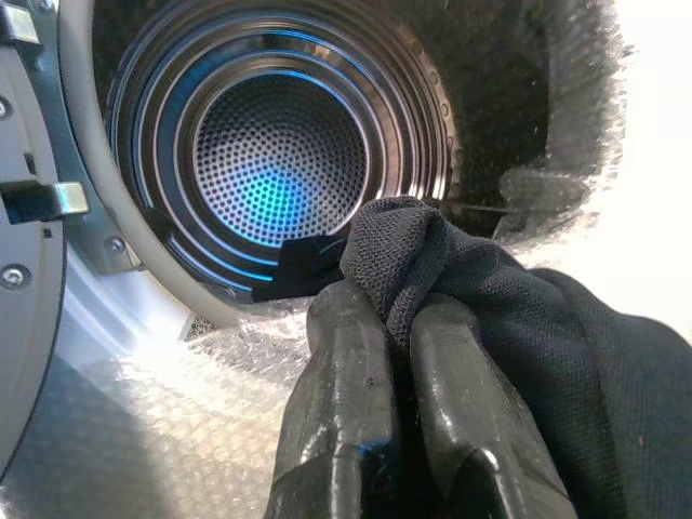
the spot at pixel <16, 427> depth estimate: 188 mm
the spot at pixel <619, 177> range from camera: 299 mm
the spot at pixel <101, 240> z distance from camera: 258 mm
the spot at pixel <56, 162>/the spot at pixel <466, 385> farther from lens: the spot at pixel <56, 162>
the spot at pixel <334, 51> z distance from camera: 759 mm
the spot at pixel <236, 26> z distance from camera: 692 mm
Euclidean the spot at pixel <101, 240>–the spot at pixel <334, 51>: 626 mm
